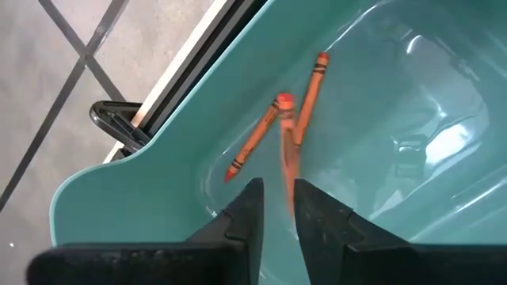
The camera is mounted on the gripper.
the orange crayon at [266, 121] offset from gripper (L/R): Left by 0.2 cm.
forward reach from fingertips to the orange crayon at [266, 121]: 10.5 cm.
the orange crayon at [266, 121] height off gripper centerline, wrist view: Up by 0.2 cm.
